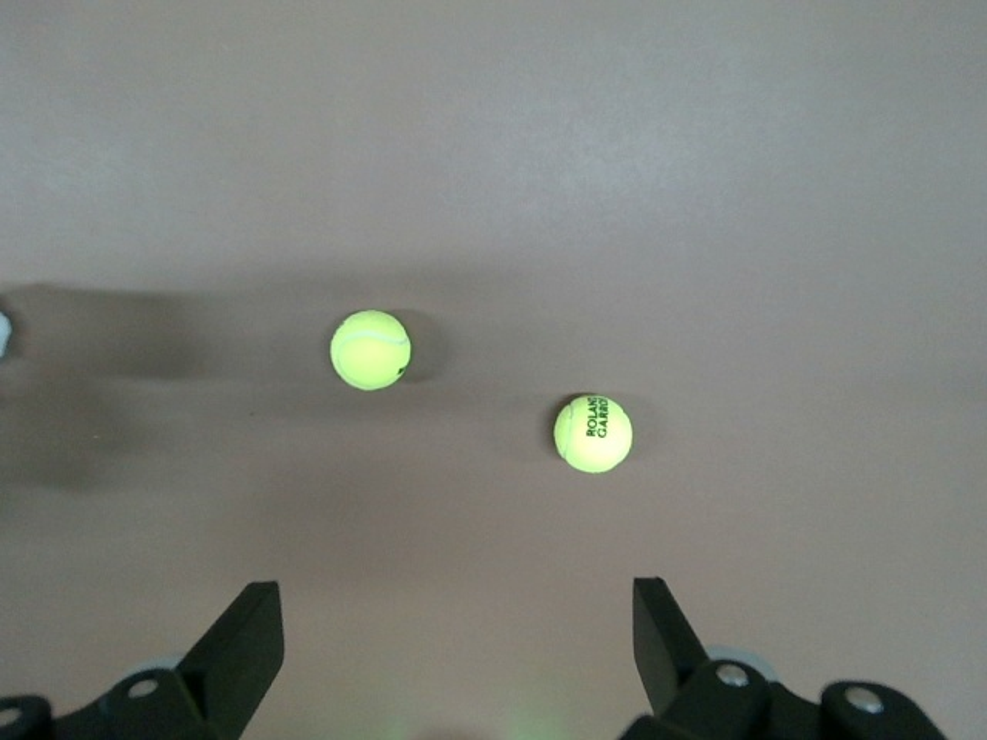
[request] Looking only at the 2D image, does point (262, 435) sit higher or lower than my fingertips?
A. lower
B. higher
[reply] B
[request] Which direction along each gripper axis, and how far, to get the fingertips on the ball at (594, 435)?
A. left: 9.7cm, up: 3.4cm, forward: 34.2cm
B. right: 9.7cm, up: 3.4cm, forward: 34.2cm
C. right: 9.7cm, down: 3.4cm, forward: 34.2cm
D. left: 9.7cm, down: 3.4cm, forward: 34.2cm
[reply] C
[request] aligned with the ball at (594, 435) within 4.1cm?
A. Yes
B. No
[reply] B
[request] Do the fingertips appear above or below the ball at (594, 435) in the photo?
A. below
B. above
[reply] A
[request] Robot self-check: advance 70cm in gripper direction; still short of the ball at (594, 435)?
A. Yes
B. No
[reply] B
